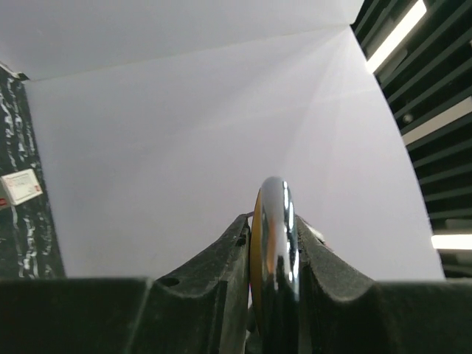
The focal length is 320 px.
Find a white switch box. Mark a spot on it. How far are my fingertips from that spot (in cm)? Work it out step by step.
Where the fingertips would meet: at (269, 218), depth ~ 14.9 cm
White switch box: at (14, 188), depth ~ 57.8 cm
Forward = object depth - fingertip depth = 57.8 - 14.9 = 42.9 cm
Right of the fingertips ~ -47.5 cm
Down from the fingertips ~ -0.2 cm
Total distance = sqrt(forward**2 + right**2 + down**2) = sqrt(42.9**2 + (-47.5)**2 + (-0.2)**2) = 64.0 cm
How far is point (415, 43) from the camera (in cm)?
252.5
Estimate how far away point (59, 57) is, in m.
0.792
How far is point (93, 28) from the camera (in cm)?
73.7
